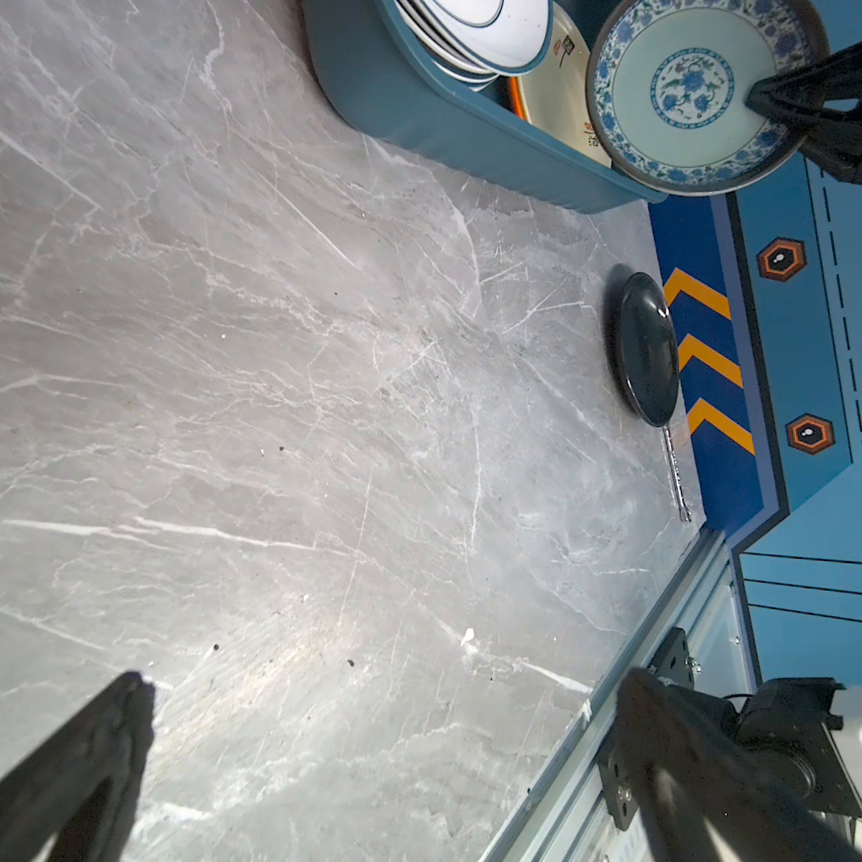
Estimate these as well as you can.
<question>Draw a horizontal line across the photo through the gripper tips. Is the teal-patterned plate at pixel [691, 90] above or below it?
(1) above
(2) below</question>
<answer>(1) above</answer>
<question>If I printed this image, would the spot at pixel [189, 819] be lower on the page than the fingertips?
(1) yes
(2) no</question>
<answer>(1) yes</answer>
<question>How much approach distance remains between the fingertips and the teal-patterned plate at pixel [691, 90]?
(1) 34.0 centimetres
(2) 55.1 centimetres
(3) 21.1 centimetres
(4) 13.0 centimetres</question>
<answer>(1) 34.0 centimetres</answer>
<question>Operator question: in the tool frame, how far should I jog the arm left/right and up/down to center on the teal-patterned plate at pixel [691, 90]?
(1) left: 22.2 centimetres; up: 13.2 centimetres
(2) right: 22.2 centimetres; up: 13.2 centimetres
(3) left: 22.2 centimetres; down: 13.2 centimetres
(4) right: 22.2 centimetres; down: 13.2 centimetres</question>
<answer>(2) right: 22.2 centimetres; up: 13.2 centimetres</answer>
